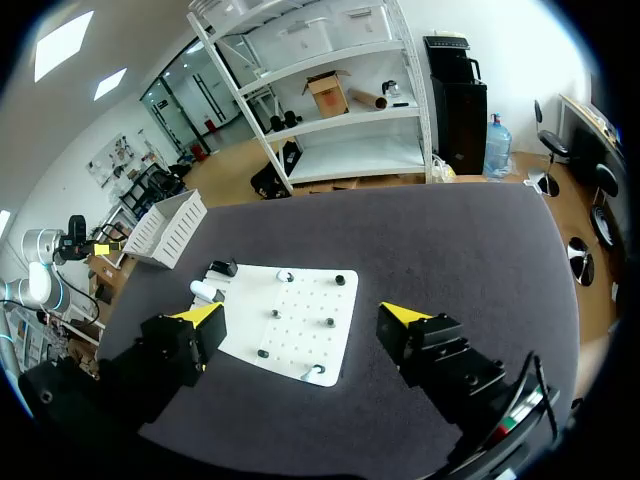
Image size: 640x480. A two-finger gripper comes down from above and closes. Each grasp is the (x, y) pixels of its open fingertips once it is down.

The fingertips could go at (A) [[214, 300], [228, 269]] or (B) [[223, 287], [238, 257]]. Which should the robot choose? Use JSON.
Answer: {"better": "B", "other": "finger_hits_object"}

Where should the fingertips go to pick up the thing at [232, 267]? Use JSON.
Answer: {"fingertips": [[218, 284], [230, 257]]}

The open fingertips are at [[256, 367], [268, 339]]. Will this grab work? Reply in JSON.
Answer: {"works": true}

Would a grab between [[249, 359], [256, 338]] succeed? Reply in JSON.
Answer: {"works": false, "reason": "misses"}

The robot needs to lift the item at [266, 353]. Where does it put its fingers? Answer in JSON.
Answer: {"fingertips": [[261, 365], [269, 344]]}

